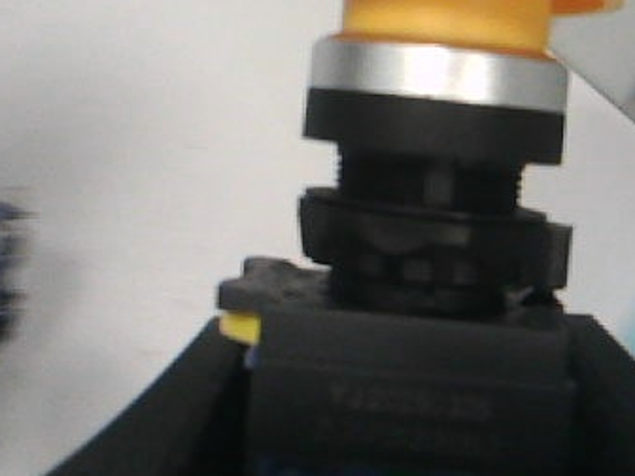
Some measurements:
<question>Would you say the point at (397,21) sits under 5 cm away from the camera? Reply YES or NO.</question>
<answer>NO</answer>
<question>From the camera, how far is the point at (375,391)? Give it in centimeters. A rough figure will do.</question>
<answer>Roughly 9 cm from the viewpoint.</answer>
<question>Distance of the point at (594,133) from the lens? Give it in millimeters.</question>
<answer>The depth is 507 mm.</answer>
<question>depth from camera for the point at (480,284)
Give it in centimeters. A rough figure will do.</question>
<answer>10 cm or so.</answer>
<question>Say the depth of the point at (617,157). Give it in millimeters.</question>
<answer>It's about 500 mm away.</answer>
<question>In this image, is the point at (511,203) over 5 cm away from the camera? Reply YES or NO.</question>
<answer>YES</answer>
